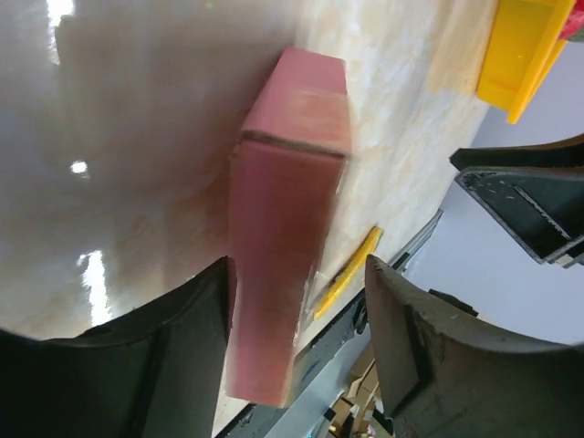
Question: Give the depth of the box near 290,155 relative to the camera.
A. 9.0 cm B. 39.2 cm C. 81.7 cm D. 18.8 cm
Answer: A

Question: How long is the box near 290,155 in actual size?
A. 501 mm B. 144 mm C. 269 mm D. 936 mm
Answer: B

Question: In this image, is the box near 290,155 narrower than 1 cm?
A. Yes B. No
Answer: B

